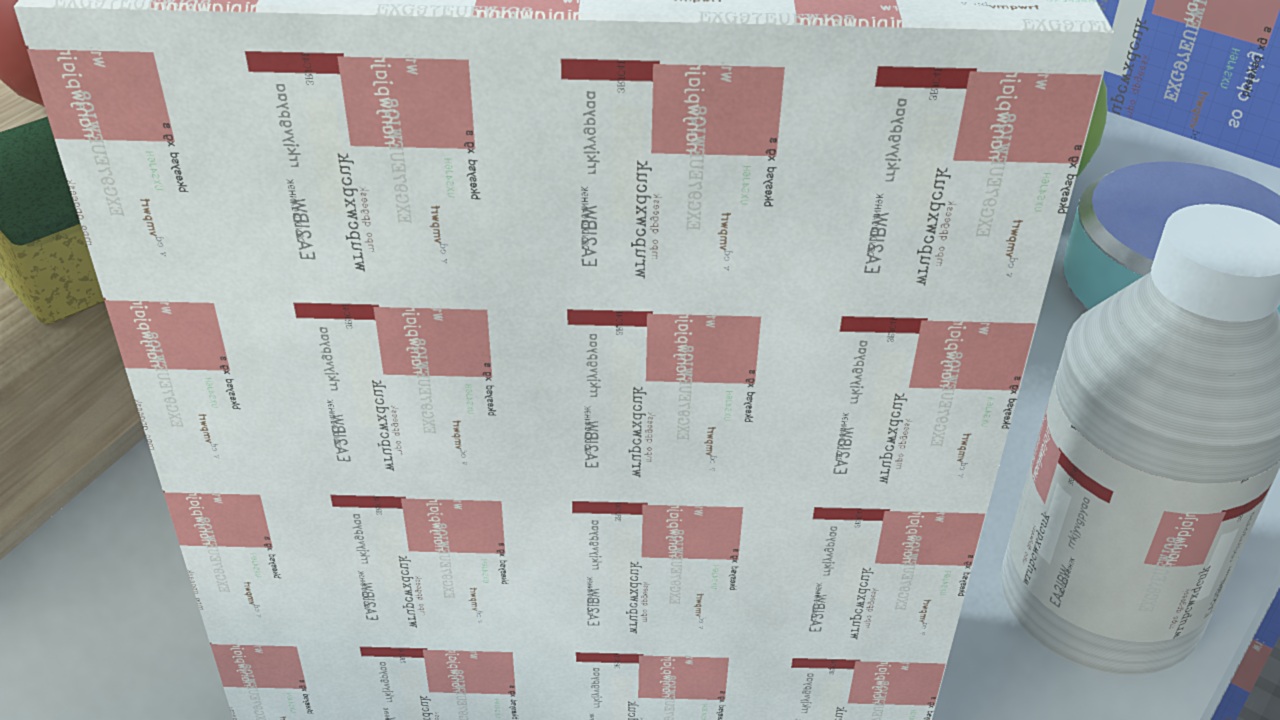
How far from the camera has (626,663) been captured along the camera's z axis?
31.1 centimetres

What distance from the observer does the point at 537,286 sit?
24.0 cm

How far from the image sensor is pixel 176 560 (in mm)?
398

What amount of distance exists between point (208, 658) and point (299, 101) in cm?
21.0

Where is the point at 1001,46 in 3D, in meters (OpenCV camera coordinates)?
(0.057, -0.049, 0.208)

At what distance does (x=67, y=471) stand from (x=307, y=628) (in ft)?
0.503

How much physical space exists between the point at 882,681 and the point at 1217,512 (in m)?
0.096

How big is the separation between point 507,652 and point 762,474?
0.082 metres

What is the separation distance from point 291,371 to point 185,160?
4.8 centimetres

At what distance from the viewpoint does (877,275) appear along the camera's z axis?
0.237m

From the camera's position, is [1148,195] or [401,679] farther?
[1148,195]

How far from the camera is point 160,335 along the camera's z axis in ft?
0.818

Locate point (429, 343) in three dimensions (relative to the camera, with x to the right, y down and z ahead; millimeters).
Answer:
(-40, -3, 249)

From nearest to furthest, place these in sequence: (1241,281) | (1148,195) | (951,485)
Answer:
(951,485)
(1241,281)
(1148,195)

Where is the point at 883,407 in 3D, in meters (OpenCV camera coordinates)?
(0.047, 0.009, 0.257)

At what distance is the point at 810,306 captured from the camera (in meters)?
0.242

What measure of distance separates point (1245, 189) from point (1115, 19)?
0.472 metres

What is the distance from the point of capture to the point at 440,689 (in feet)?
1.046

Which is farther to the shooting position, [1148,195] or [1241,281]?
[1148,195]

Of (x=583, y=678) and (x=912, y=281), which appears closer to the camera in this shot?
(x=912, y=281)

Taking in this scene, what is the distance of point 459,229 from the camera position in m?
0.232

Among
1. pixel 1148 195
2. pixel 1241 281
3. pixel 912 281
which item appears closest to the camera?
pixel 912 281

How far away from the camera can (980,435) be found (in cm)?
26.2
